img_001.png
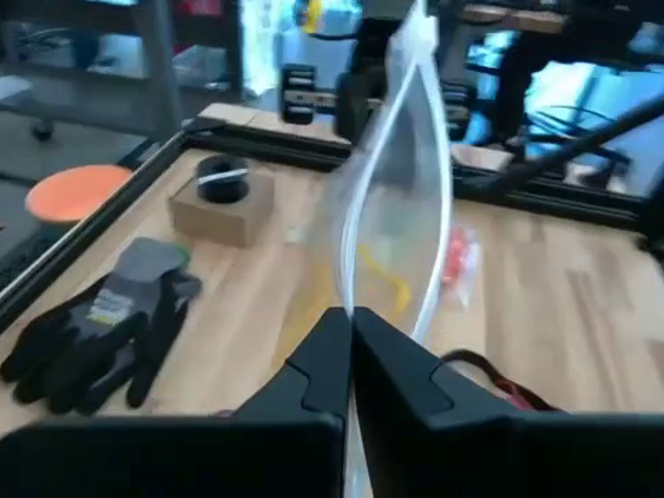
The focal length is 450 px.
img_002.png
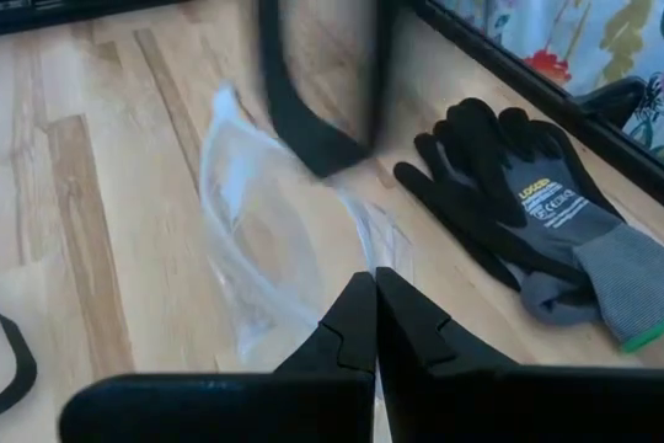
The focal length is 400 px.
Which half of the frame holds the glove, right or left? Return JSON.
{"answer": "right"}
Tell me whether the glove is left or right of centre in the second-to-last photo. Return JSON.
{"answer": "left"}
